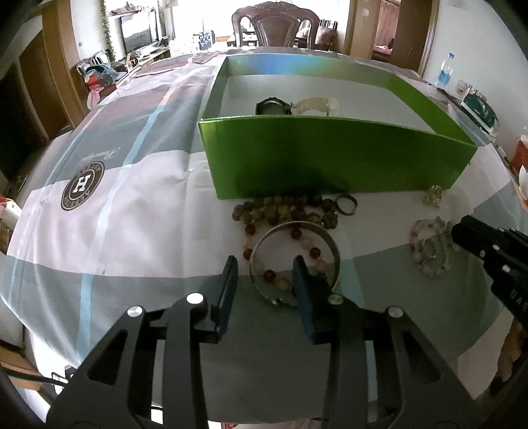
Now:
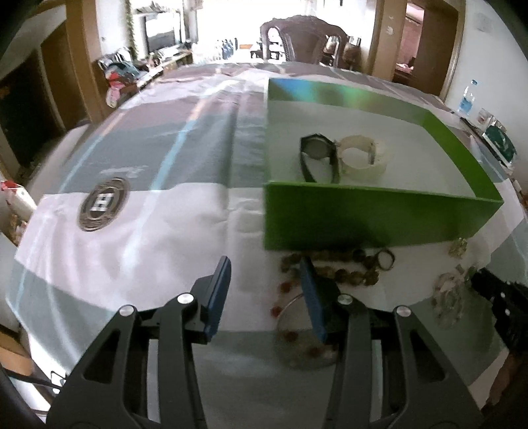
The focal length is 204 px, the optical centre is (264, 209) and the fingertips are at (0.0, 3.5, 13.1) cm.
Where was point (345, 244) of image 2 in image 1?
[299, 190]
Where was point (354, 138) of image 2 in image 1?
[311, 100]
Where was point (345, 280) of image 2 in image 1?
[302, 222]
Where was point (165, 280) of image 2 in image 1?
[132, 237]
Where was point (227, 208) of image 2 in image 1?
[188, 169]
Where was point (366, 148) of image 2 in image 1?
[324, 108]
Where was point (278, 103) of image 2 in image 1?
[236, 78]
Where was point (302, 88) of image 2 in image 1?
[259, 61]
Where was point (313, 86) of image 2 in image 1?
[269, 58]
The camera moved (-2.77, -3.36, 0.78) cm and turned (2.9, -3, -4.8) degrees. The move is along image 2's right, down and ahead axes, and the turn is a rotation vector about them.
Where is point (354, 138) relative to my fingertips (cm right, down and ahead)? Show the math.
Match in image 1: (311, 100)
Lens distortion: too large to triangulate
Depth ≈ 22.3 cm
Right of the camera ≈ 11.1 cm
Down from the camera ≈ -8.8 cm
Offset = (right, down, depth) - fingertips = (11.1, -8.8, 22.3) - (0.0, 3.5, 13.1) = (11.1, -12.3, 9.2) cm
Between the fingers? no
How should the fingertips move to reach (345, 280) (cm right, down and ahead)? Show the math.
Match in image 1: (302, 222)
Lens distortion: too large to triangulate
Depth ≈ 14.3 cm
Right of the camera ≈ 6.3 cm
Down from the camera ≈ 5.5 cm
Offset = (right, down, depth) - fingertips = (6.3, 5.5, 14.3) - (0.0, 3.5, 13.1) = (6.3, 2.0, 1.2) cm
Between the fingers? no
